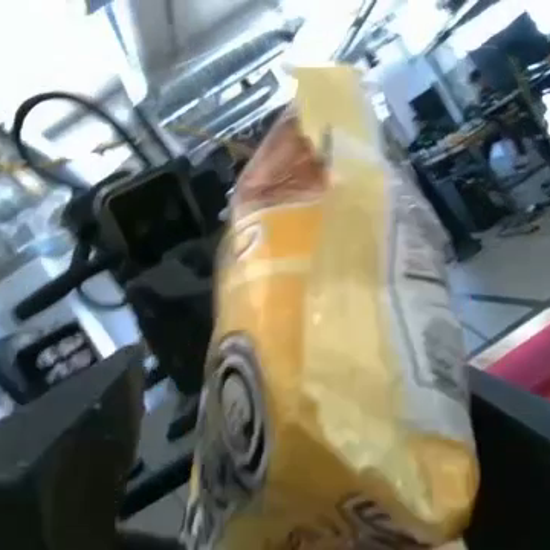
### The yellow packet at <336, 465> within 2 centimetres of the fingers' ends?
No.

